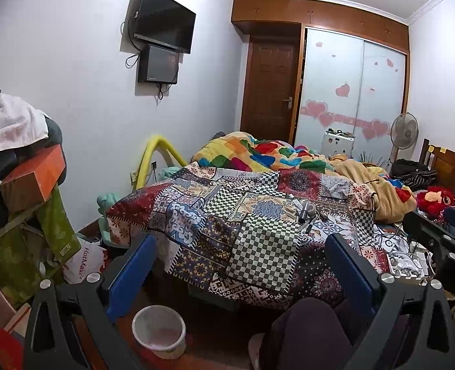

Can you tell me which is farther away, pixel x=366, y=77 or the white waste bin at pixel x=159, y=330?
pixel x=366, y=77
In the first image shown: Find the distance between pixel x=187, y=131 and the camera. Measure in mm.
2072 mm
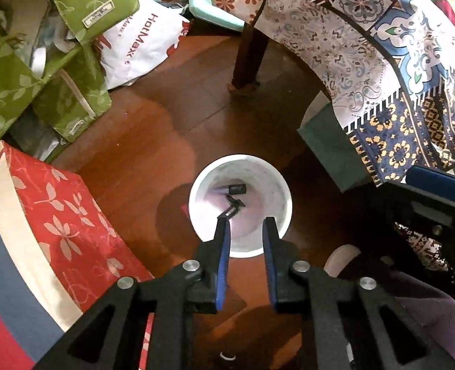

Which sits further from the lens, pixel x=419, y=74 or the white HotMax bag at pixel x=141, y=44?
the white HotMax bag at pixel x=141, y=44
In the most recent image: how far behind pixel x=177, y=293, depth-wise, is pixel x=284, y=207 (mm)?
333 mm
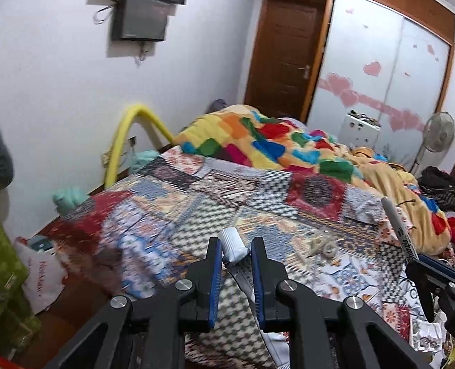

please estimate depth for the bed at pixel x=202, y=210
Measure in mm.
606 mm
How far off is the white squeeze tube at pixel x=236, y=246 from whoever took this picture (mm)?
128 mm
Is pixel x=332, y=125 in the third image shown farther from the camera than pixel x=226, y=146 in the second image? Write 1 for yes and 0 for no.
1
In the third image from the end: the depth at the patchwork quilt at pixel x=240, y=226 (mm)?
644 mm
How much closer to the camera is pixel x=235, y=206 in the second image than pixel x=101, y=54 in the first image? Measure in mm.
309 mm
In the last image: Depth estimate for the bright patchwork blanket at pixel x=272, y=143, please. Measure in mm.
978 mm
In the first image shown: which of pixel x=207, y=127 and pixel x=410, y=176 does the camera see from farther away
pixel x=207, y=127
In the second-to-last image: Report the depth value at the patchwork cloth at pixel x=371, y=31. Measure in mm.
179 mm
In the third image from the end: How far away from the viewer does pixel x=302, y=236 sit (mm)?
602 mm
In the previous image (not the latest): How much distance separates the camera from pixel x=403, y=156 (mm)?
232 mm
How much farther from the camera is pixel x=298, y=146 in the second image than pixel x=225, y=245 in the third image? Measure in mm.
491 mm
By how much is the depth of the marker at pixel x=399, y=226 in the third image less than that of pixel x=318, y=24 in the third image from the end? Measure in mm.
1650 mm
